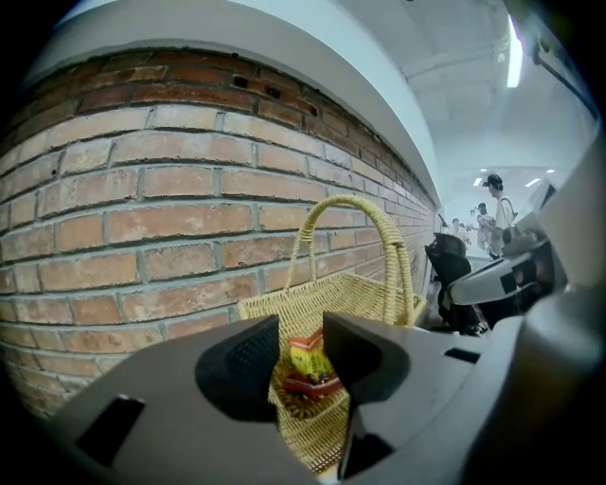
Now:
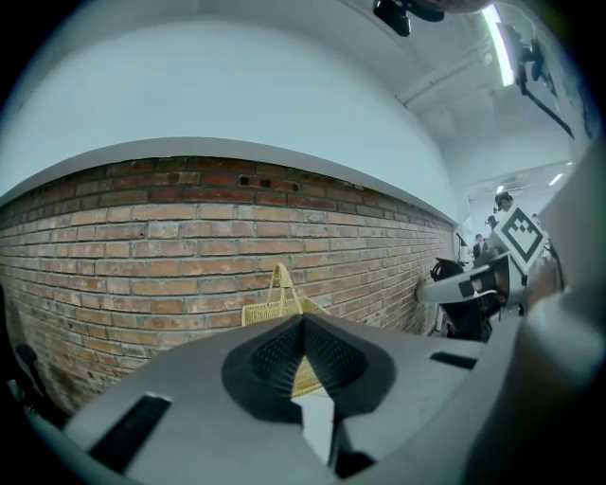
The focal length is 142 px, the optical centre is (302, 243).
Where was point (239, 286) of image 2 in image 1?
[222, 261]
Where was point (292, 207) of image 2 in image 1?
[310, 135]
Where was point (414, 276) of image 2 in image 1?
[412, 250]
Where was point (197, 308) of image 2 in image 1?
[145, 311]
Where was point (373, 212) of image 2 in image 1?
[388, 172]
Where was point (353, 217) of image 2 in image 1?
[374, 171]
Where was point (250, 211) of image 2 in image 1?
[246, 124]
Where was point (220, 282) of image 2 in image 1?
[183, 254]
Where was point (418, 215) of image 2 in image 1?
[417, 188]
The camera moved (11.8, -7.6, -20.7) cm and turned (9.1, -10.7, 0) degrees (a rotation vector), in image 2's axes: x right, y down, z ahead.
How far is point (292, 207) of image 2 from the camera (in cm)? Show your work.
Same point in image 1: (310, 135)
Lens distortion: too large to triangulate
Depth by eye ≈ 53.6 cm
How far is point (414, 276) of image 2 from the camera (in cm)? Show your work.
Same point in image 1: (412, 250)
Lens distortion: too large to triangulate
Depth by eye ≈ 95.4 cm
